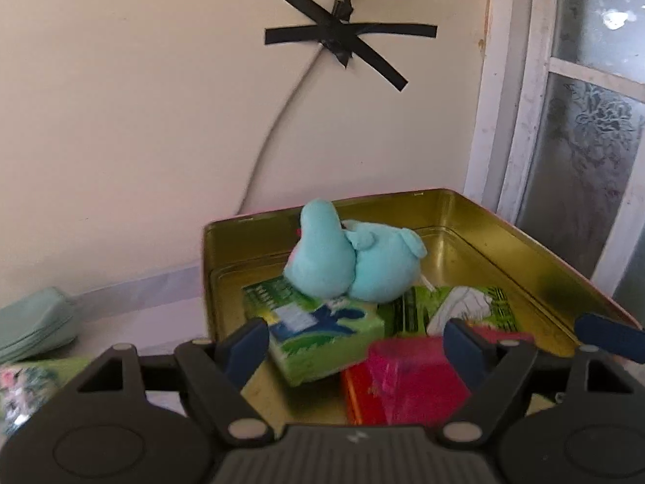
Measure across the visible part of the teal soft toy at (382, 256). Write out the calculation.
Actual size ≈ 6.1 cm
Edges: (377, 302), (386, 225)
Size in pixels = √((386 − 377)² + (302 − 225)²) = 78 px
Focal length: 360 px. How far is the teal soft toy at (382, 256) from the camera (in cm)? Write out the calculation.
Distance = focal length × actual size / size in pixels = 360 × 6.1 / 78 = 28.2 cm
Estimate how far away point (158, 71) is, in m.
0.303
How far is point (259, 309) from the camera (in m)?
0.286
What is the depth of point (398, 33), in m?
0.421
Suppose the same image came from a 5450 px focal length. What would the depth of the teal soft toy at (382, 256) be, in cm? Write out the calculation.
Distance = focal length × actual size / size in pixels = 5450 × 6.1 / 78 = 426.2 cm
